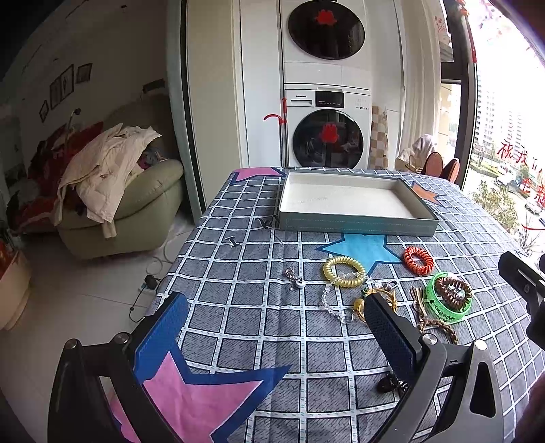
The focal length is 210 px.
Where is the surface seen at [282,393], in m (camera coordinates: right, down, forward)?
(0.006, 0.138, 0.143)

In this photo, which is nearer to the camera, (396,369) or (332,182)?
(396,369)

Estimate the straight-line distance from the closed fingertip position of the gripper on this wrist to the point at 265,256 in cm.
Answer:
16.5

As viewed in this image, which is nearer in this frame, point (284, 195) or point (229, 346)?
point (229, 346)

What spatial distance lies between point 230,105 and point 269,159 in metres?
0.54

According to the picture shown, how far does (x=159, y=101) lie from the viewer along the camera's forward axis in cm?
112.3

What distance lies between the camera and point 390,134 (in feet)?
4.34

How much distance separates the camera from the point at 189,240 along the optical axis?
0.33 meters

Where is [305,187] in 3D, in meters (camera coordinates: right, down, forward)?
(0.073, -0.108, 0.487)

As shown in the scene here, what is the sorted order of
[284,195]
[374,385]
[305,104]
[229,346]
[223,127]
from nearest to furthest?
[374,385] → [229,346] → [284,195] → [223,127] → [305,104]

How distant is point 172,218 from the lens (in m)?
1.07

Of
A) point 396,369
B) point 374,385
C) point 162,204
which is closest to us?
point 396,369

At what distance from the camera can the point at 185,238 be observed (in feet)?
4.17

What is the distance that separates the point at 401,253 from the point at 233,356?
27.3 cm

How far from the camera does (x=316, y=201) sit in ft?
1.38

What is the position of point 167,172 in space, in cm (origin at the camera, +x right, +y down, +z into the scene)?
(-56.0, -31.9, 96.7)

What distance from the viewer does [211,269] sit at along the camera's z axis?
0.28 meters

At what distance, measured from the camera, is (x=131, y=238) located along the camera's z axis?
36.93 inches

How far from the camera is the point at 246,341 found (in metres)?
0.19

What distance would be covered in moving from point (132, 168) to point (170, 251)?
544 millimetres

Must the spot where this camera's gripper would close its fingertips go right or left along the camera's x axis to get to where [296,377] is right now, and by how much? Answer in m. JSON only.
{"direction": "right", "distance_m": 0.019}

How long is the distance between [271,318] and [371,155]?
5.011 ft

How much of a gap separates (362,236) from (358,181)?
216mm

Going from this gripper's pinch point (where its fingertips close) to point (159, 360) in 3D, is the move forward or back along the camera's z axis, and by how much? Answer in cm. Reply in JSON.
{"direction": "back", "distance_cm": 6.2}

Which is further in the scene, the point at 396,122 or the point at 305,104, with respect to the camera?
the point at 396,122

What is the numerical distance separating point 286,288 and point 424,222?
0.26 metres

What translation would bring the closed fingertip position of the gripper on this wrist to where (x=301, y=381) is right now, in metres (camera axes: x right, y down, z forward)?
(0.024, 0.096, 0.021)
